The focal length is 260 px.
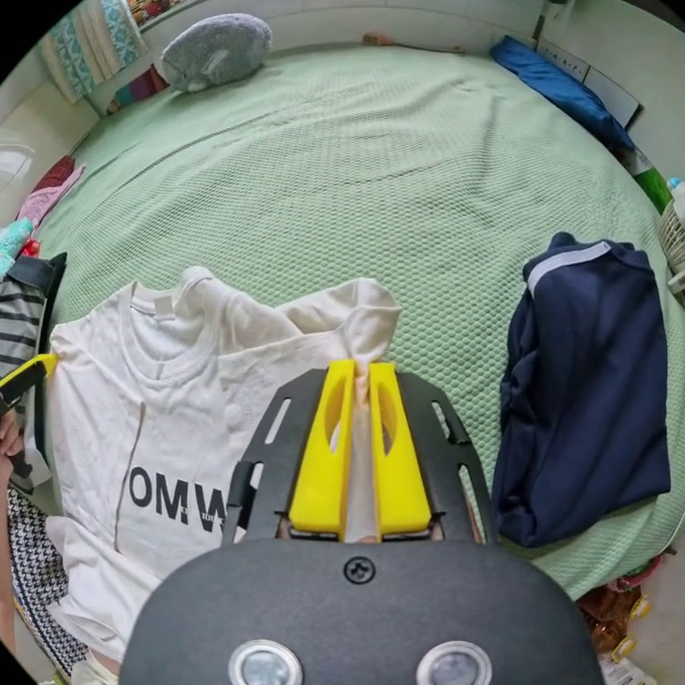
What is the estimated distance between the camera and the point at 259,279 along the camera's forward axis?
11.20 inches

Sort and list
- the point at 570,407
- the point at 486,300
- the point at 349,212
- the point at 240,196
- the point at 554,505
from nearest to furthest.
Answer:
the point at 554,505 < the point at 570,407 < the point at 486,300 < the point at 349,212 < the point at 240,196

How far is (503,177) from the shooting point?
32.0cm

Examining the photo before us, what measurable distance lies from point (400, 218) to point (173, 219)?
0.36 m

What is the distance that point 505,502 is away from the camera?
0.17 metres

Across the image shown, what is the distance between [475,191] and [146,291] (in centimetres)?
47.9

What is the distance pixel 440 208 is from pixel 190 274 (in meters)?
0.30

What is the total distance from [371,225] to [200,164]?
15.49 inches

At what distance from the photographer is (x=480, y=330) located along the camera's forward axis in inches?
9.40

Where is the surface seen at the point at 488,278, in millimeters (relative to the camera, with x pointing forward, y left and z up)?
(256, -159, 74)

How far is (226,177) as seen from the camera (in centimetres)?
37.1

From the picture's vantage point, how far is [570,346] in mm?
168

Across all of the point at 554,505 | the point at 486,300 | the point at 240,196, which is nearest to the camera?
the point at 554,505

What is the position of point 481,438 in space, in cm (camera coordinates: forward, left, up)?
(21.6, -13.3, -9.0)

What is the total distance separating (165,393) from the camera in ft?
0.86

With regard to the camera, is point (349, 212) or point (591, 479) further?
point (349, 212)

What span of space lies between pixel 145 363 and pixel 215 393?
12.9cm

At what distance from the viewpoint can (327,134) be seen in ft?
1.24

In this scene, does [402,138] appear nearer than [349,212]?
No

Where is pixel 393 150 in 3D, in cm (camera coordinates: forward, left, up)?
(34.6, -7.1, 30.2)

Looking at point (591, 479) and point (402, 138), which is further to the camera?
point (402, 138)

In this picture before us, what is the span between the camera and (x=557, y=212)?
293mm

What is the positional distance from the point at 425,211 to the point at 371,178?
9.4cm
